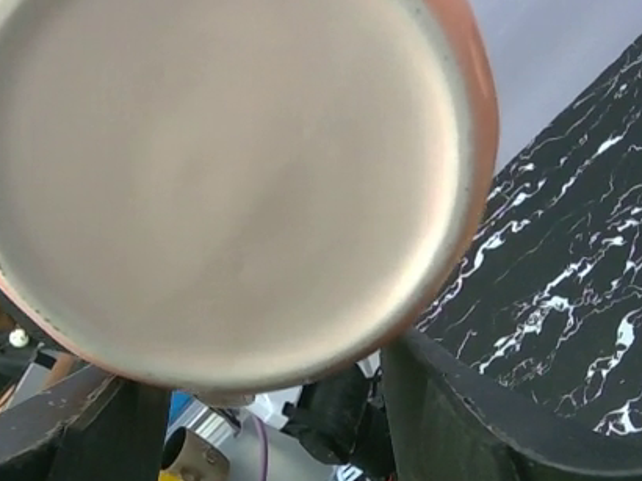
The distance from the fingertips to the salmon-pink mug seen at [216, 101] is 3 inches.
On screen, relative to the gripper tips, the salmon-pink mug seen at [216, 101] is higher.
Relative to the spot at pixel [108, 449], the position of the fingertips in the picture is higher.
